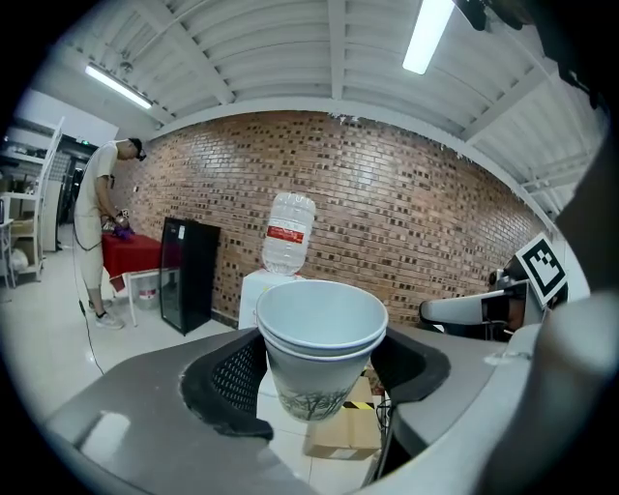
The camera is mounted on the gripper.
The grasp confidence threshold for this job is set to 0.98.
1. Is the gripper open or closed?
Closed around paper cups
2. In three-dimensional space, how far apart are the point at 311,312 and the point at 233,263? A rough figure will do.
142 centimetres.
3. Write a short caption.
A gripper holds stacked paper cups in a room with a brick wall while a person stands at a red-covered table.
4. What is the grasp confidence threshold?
0.98
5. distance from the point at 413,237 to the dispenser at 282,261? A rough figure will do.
112 centimetres.
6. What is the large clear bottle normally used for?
Supplying drinking water
